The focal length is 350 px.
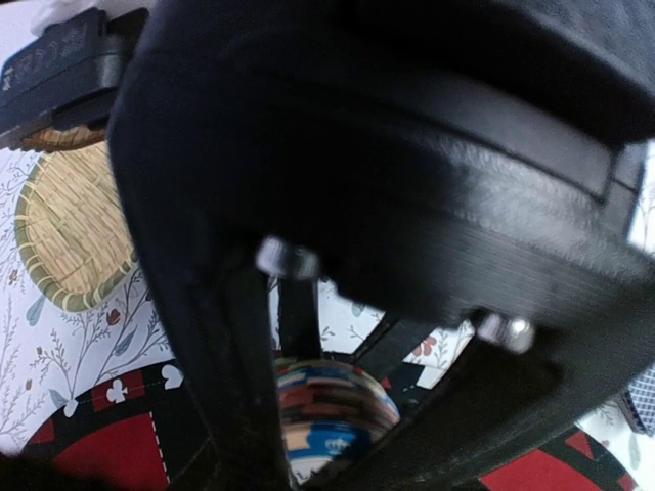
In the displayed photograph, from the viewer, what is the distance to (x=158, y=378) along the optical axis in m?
0.165

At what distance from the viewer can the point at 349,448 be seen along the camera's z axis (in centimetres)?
6.4

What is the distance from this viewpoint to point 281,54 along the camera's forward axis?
0.092ft

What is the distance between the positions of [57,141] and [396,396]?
0.540 feet

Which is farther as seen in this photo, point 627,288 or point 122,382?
point 122,382

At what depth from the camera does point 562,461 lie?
0.122 meters

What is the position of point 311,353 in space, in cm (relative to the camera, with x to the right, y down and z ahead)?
(-0.4, 2.9, 8.7)

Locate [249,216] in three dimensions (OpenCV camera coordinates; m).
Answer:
(-0.007, -0.002, 0.031)

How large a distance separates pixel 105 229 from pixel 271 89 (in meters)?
0.226

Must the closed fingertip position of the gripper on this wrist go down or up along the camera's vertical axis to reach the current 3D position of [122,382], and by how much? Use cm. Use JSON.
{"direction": "down", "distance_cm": 2.9}

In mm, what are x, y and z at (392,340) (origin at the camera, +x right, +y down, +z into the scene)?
(17, 25, 86)

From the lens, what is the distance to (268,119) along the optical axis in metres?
0.028

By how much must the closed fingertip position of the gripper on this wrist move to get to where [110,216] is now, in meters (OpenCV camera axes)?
(-0.148, -0.069, 0.115)

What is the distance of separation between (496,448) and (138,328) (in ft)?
0.644

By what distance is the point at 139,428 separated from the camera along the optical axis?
15.4cm

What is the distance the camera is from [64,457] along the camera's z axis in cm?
14.6

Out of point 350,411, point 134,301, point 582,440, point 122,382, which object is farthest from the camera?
point 134,301

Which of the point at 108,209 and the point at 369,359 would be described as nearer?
the point at 369,359

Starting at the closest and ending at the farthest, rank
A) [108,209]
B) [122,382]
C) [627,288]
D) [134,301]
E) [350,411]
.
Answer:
[627,288] → [350,411] → [122,382] → [134,301] → [108,209]

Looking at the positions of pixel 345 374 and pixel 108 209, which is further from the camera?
pixel 108 209

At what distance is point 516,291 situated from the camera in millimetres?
29

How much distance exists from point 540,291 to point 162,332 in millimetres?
194

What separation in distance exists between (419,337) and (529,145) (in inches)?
2.60

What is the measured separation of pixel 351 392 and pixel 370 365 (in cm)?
1.3

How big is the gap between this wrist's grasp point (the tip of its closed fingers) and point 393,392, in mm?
67

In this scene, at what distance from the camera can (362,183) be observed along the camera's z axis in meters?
0.029

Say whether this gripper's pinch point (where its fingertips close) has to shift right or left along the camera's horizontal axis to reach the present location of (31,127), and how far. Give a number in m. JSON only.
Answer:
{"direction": "left", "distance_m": 0.070}
